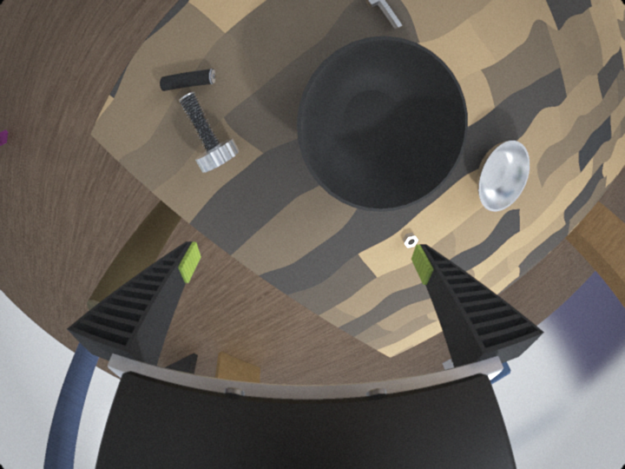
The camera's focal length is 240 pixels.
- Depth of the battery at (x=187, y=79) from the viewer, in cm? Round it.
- About 15 cm
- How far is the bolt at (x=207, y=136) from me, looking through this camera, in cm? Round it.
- About 18 cm
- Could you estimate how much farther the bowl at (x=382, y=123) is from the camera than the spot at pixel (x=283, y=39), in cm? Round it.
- About 5 cm
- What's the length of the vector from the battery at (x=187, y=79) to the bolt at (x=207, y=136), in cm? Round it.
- About 6 cm
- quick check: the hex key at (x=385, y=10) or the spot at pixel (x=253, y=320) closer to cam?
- The hex key at (x=385, y=10)
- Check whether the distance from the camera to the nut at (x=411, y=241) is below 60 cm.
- Yes
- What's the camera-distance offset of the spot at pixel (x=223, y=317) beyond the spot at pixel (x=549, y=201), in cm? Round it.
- About 116 cm
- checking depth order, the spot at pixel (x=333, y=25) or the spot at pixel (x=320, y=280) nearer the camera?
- The spot at pixel (x=333, y=25)
